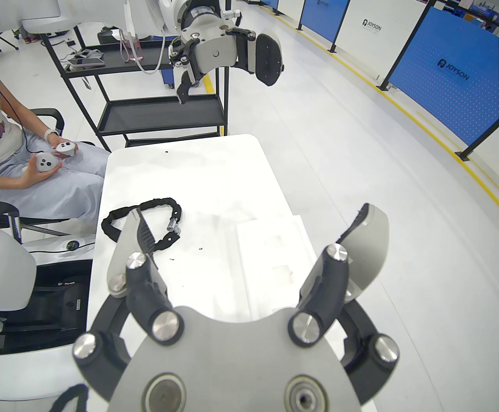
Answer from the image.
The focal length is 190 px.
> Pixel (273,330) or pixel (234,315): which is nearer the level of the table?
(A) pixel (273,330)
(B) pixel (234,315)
B
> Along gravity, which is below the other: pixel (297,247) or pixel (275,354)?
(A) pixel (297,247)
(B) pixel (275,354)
A
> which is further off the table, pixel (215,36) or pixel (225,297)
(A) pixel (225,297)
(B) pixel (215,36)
B
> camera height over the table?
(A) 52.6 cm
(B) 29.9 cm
A
